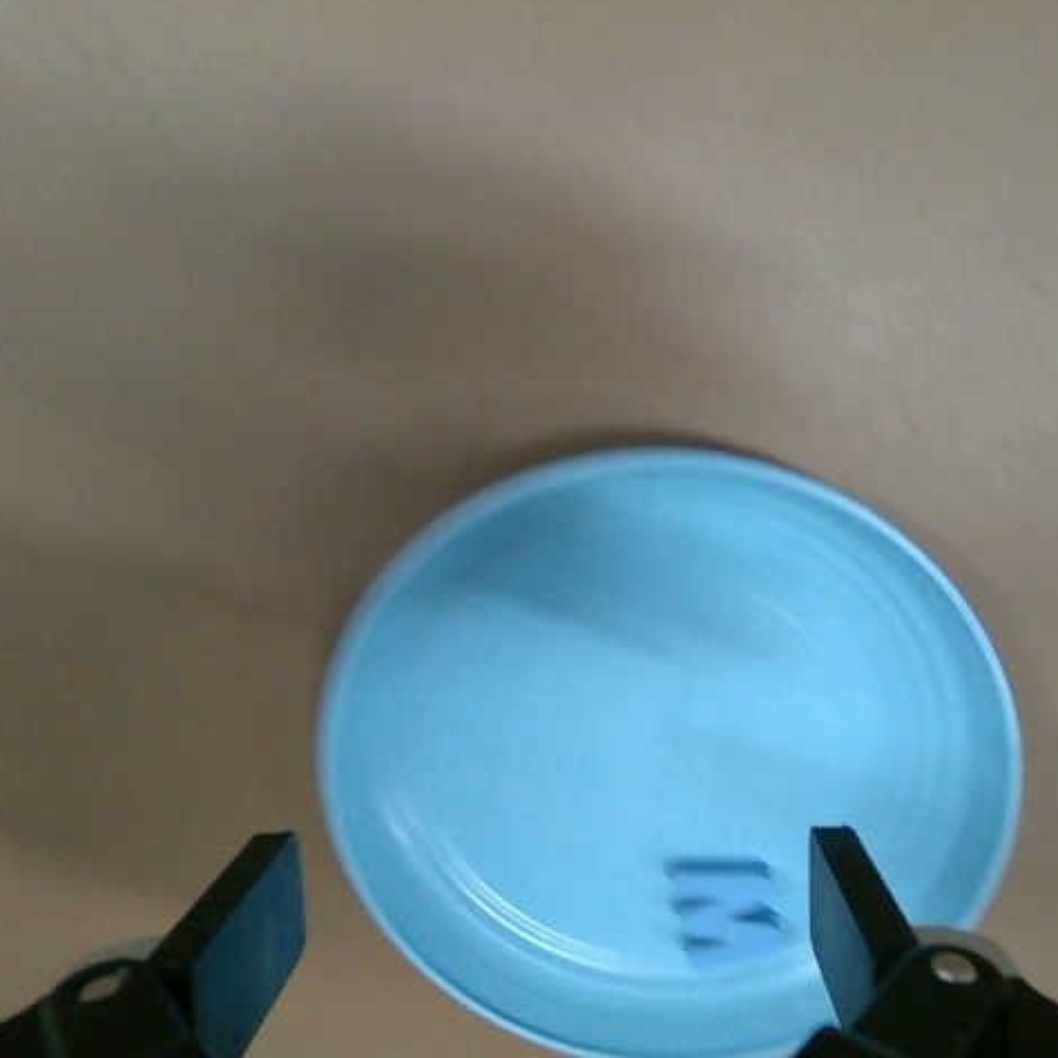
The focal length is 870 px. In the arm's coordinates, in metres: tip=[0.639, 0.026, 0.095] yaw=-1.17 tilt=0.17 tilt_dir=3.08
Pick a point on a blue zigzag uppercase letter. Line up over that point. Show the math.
Blue zigzag uppercase letter: pixel (717, 905)
Going straight down, the gripper lands at: (597, 645)
Gap right in the image ~ 0.036 m
Gap up in the image ~ -0.086 m
Image right, in the arm's axes = (cos(yaw), sin(yaw)) = (cos(-1.17), sin(-1.17)) = (0.390, -0.921)
Image up, in the arm's axes = (-sin(yaw), cos(yaw)) = (0.921, 0.390)
Move = gap right * image right + gap up * image up = 0.036 * (0.390, -0.921) + (-0.086) * (0.921, 0.390) = (-0.065, -0.067) m
Goal = tip + move = (0.639, 0.026) + (-0.065, -0.067) = (0.574, -0.041) m
Length of the move = sqrt((-0.065)**2 + (-0.067)**2) = 0.093 m
Lined up before moving (within 0.02 m)? 0.093 >= 0.02, so no
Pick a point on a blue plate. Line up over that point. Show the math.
Blue plate: pixel (632, 635)
Going straight down, the gripper lands at: (597, 645)
Gap right in the image ~ 0.010 m
Gap up in the image ~ 0.003 m
Image right, in the arm's axes = (cos(yaw), sin(yaw)) = (cos(-1.17), sin(-1.17)) = (0.390, -0.921)
Image up, in the arm's axes = (-sin(yaw), cos(yaw)) = (0.921, 0.390)
Move = gap right * image right + gap up * image up = 0.010 * (0.390, -0.921) + 0.003 * (0.921, 0.390) = (0.007, -0.008) m
Goal = tip + move = (0.639, 0.026) + (0.007, -0.008) = (0.646, 0.018) m
Length of the move = sqrt(0.007**2 + (-0.008)**2) = 0.011 m
Lined up before moving (within 0.02 m)? 0.011 < 0.02, so yes
